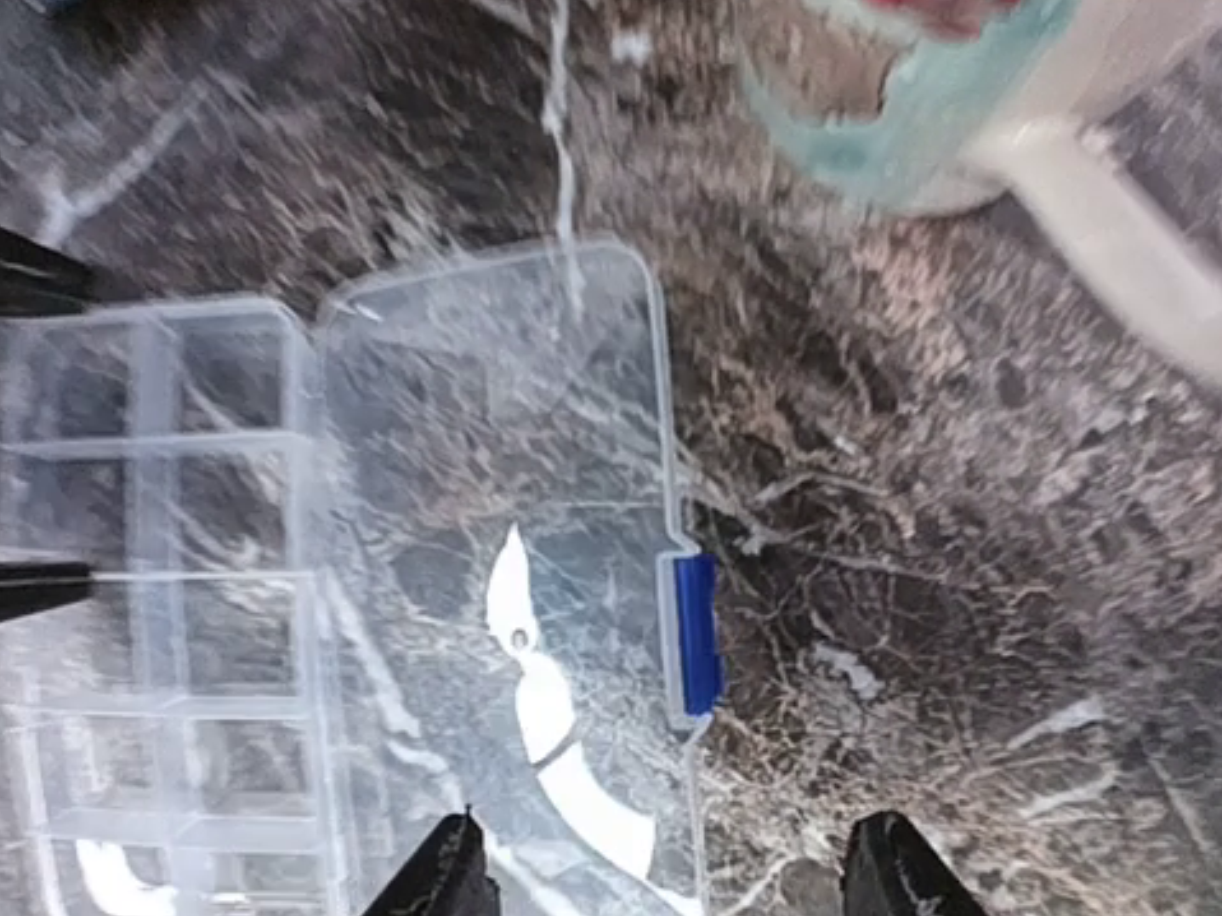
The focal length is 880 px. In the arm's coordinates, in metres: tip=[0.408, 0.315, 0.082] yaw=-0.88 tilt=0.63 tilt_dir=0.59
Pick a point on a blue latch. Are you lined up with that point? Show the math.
Blue latch: at (697, 690)
Spot straight below the gripper: (650, 750)
Error right in the image ≈ 0.009 m
Error up in the image ≈ 0.012 m
Image right, in the arm's axes = (cos(yaw), sin(yaw)) = (cos(-0.88), sin(-0.88)) = (0.637, -0.771)
Image up, in the arm's axes = (-sin(yaw), cos(yaw)) = (0.771, 0.637)
Move = error right × image right + error up × image up = 0.009 × (0.637, -0.771) + 0.012 × (0.771, 0.637) = (0.015, 0.001) m
Target = tip + move = (0.408, 0.315) + (0.015, 0.001) = (0.423, 0.316) m
Length of the move = √(0.015² + 0.001²) = 0.015 m
Lined up (within 0.02 m)? 0.015 < 0.02, so yes
